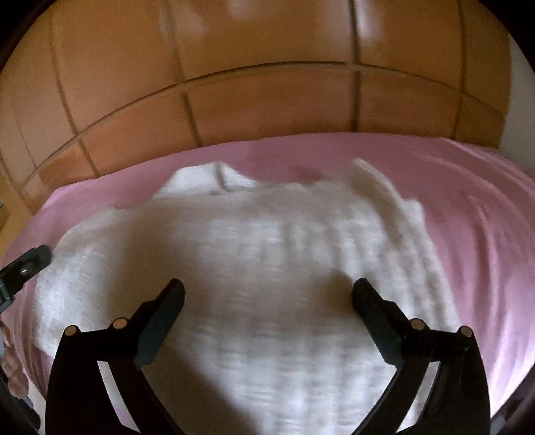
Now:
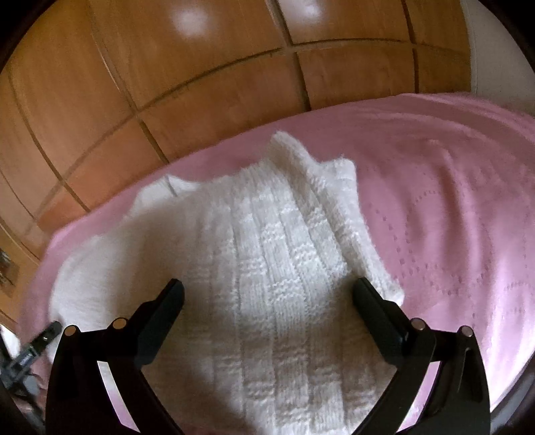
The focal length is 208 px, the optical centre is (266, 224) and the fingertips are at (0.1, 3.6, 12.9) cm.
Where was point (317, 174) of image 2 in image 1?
[406, 210]
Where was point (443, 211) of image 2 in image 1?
[477, 266]
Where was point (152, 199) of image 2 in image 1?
[192, 184]
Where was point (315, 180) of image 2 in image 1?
[407, 215]
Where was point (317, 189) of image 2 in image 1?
[410, 223]
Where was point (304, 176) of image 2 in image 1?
[394, 209]
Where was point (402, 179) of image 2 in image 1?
[450, 230]
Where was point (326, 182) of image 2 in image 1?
[414, 219]
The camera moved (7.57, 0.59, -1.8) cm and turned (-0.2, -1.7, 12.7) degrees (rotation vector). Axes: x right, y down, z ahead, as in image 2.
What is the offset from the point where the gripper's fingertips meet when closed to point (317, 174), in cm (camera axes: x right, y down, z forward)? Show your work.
In image 1: (406, 210)
Lens distortion: too large to triangulate
Depth ≈ 15.6 cm
Right of the camera ≈ 4.0 cm
Down from the camera ≈ -3.9 cm
Offset = (right, down, depth) − fingertips = (4.0, -3.9, 15.6) − (0.1, 3.6, 12.9) = (3.9, -7.5, 2.7) cm
Between the fingers? no
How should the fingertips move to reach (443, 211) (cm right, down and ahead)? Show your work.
In image 1: (477, 266)
Lens distortion: too large to triangulate
Depth ≈ 14.4 cm
Right of the camera ≈ 16.9 cm
Down from the camera ≈ -1.3 cm
Offset = (right, down, depth) − fingertips = (16.9, -1.3, 14.4) − (0.1, 3.6, 12.9) = (16.8, -4.9, 1.5) cm
Between the fingers? no
